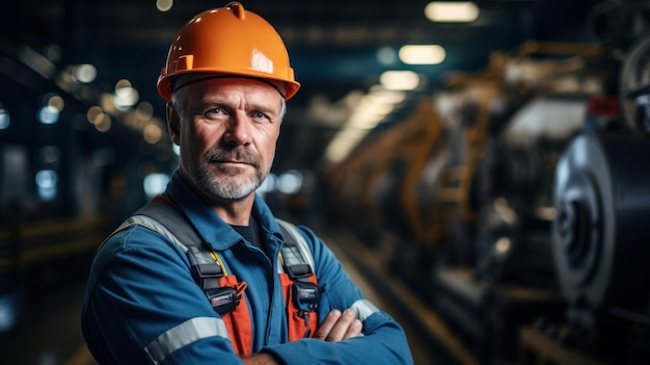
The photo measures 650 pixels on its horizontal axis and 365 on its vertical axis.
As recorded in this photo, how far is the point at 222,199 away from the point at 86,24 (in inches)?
332

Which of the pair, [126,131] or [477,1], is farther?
[126,131]

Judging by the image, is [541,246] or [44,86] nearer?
[541,246]

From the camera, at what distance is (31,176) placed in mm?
19391

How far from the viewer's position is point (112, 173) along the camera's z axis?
2623cm

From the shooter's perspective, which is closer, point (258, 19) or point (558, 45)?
point (258, 19)

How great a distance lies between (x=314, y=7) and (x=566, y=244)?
22.6ft

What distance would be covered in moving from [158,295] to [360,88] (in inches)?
472

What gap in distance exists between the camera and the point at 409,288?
10.9 meters

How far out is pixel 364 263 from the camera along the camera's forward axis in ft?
46.8

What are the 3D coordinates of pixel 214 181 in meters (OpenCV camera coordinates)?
(-0.33, 0.00, 1.89)

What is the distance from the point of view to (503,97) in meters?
6.65

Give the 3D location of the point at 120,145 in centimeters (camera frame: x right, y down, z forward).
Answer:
(-751, -138, 2352)

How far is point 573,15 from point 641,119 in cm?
300

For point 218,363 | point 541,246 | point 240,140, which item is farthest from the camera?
point 541,246

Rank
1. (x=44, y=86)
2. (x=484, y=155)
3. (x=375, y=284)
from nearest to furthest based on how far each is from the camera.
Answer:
(x=484, y=155)
(x=44, y=86)
(x=375, y=284)

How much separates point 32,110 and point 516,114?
36.4 ft

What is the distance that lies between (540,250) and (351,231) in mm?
19360

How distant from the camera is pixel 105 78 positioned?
34.6 feet

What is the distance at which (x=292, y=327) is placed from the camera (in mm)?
1917

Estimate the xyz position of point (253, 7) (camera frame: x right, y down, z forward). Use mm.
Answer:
(-925, -2269, 8312)

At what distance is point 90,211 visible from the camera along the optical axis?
19219 mm

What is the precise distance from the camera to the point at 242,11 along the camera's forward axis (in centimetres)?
205
